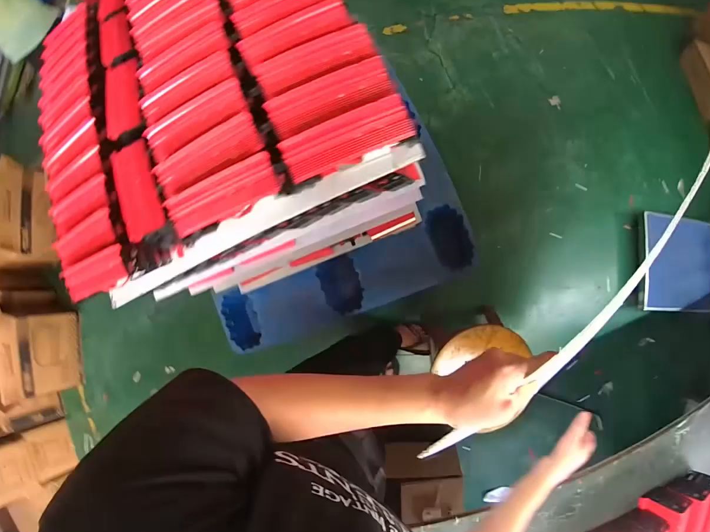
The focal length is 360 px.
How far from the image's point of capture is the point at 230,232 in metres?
0.619

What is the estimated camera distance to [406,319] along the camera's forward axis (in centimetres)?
132.0

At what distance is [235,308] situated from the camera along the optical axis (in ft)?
4.491

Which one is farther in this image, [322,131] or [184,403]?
[322,131]

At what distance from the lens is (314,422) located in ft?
1.137

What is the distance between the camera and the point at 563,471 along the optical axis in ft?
1.484

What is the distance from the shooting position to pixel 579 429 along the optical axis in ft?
1.597

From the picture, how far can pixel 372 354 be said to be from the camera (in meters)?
1.292

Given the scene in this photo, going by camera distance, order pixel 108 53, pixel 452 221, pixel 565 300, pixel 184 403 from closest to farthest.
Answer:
pixel 184 403 → pixel 108 53 → pixel 452 221 → pixel 565 300

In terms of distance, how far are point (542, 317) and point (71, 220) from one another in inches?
65.71

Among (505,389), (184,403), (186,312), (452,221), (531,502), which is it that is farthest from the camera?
(186,312)

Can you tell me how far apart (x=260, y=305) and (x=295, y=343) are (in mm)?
203

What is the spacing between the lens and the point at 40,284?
5.086 feet

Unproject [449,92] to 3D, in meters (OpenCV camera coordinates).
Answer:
(0.415, -0.743, 1.390)

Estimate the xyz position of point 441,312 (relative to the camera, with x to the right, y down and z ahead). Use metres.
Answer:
(0.326, 0.172, 1.329)

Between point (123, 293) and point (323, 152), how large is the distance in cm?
55.0

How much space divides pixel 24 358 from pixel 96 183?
5.248ft

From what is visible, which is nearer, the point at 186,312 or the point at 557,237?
the point at 557,237

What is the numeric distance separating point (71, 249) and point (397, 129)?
1.998 ft

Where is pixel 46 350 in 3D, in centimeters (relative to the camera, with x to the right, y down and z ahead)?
(-171.0, 46.0, 142.7)

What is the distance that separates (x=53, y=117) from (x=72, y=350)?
175.5 centimetres

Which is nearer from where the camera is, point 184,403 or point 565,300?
point 184,403

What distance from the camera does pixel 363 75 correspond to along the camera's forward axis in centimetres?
42.6
